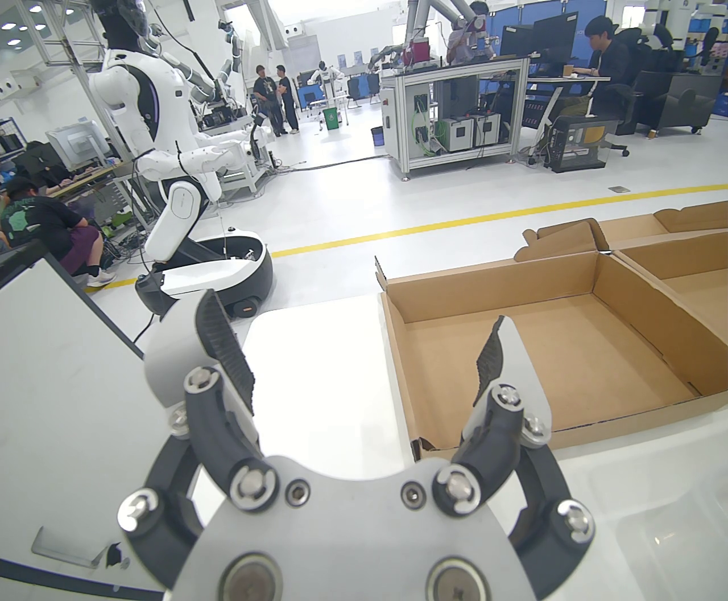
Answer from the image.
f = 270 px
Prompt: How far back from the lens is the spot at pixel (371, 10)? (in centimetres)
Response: It's roughly 432.7 centimetres from the lens.

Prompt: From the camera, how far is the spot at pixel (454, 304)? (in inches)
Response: It's roughly 15.8 inches from the lens.

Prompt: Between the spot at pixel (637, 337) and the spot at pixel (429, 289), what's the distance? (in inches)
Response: Straight line: 10.5 inches.

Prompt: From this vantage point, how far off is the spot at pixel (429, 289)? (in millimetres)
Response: Somewhere near 397 millimetres.

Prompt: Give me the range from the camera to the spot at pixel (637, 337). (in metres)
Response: Somewhere near 0.319 metres.

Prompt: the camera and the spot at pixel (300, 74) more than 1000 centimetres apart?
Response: No.

